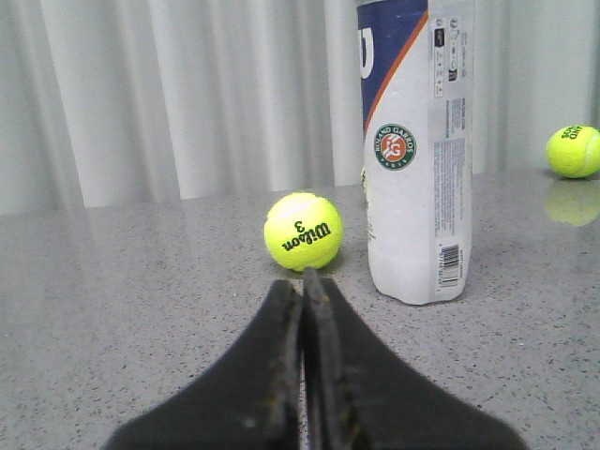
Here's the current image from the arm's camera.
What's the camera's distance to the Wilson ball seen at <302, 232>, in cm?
approx. 36.8 centimeters
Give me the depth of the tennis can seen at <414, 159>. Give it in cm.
approx. 29.1 centimeters
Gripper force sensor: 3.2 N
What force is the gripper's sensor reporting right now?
3.2 N
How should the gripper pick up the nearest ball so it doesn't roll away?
Grip it gently around its middle.
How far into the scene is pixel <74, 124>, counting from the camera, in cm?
approx. 63.8 centimeters
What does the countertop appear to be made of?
It looks like polished, speckled grey stone, perhaps granite.
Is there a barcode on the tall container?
Yes, near the bottom.
